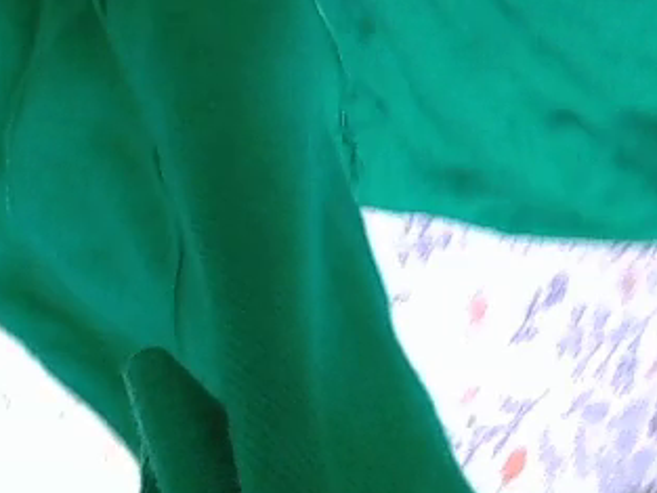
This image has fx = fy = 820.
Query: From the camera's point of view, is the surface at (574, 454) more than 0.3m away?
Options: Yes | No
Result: Yes
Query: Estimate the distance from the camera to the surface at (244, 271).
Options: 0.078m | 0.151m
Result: 0.078m
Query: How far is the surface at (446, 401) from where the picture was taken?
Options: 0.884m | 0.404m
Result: 0.404m
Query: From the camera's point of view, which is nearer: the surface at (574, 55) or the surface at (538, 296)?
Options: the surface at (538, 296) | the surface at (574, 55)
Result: the surface at (574, 55)
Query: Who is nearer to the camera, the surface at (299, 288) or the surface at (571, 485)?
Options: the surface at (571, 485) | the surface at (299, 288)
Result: the surface at (299, 288)
